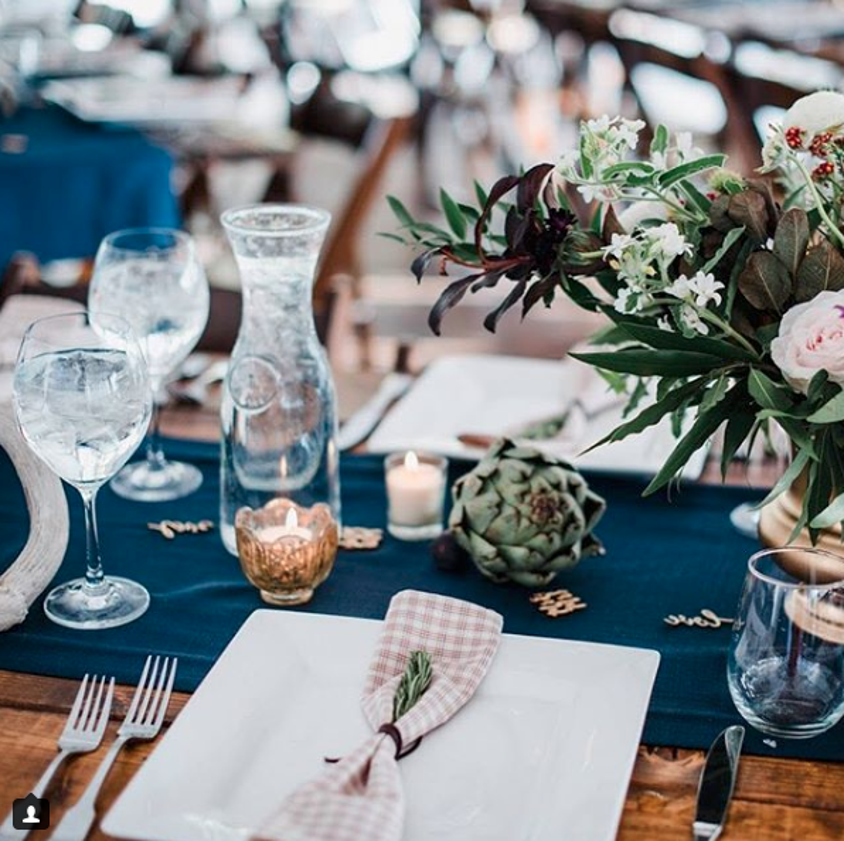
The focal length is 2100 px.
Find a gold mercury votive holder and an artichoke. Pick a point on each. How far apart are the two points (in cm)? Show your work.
Gold mercury votive holder: at (286, 550), depth ~ 138.6 cm
Artichoke: at (524, 516), depth ~ 141.7 cm
Difference across the image ~ 16.0 cm
Depth difference = 141.7 - 138.6 = 3.1 cm
Distance = sqrt(difference across the image**2 + depth difference**2) = sqrt(16.0**2 + 3.1**2) = 16.3 cm
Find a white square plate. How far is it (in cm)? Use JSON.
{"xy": [517, 408], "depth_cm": 179.9}
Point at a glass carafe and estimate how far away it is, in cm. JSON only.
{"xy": [276, 371], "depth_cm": 151.5}
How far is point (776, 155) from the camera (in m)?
1.304
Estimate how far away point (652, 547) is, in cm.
150.4
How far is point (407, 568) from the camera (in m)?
1.466
